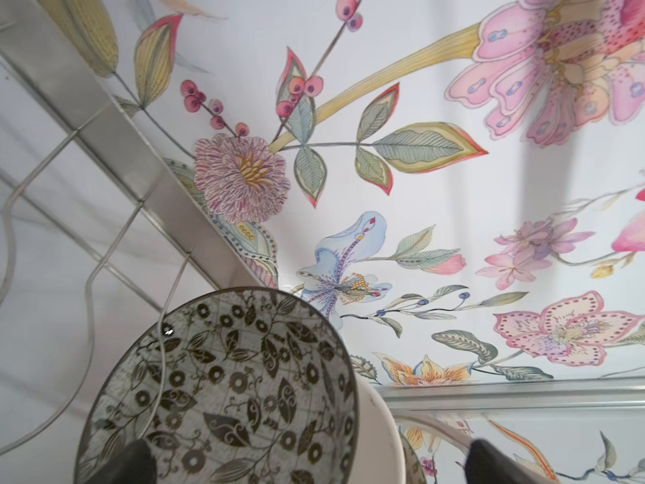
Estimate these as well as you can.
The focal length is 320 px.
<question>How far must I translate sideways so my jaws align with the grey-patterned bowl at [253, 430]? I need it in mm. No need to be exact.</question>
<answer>29 mm left</answer>
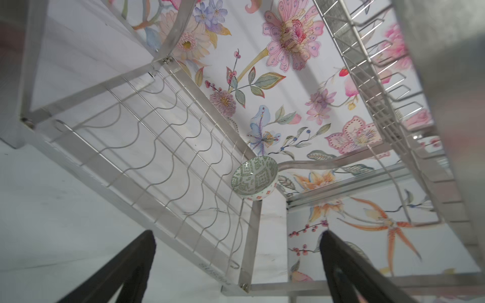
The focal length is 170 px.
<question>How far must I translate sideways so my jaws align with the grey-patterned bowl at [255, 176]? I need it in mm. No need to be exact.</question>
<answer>45 mm right</answer>
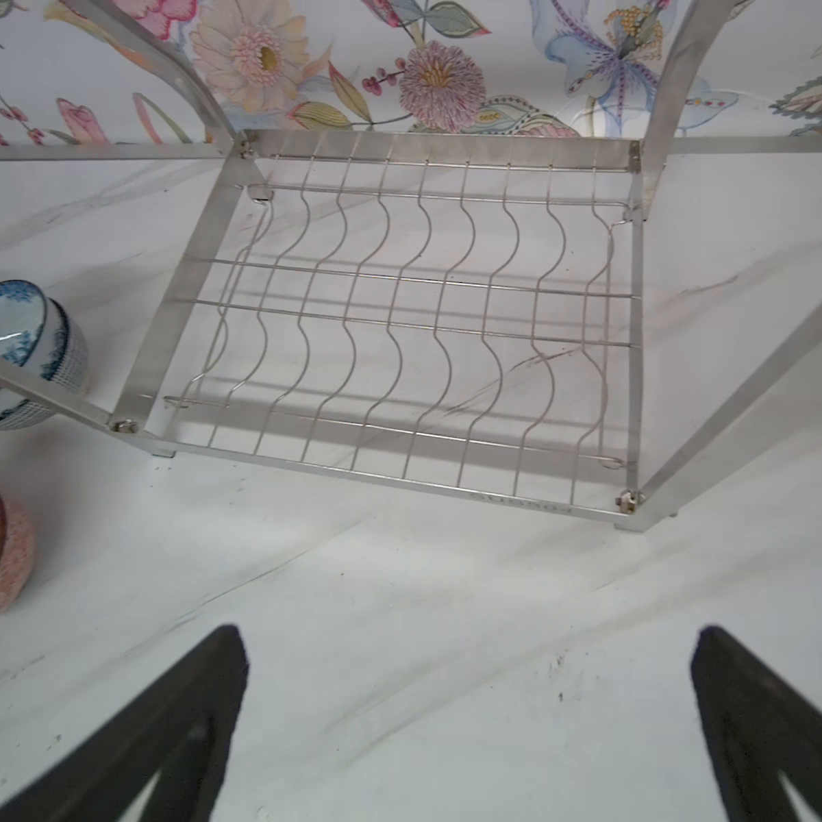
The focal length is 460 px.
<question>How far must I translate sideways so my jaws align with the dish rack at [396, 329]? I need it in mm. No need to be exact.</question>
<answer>64 mm left</answer>
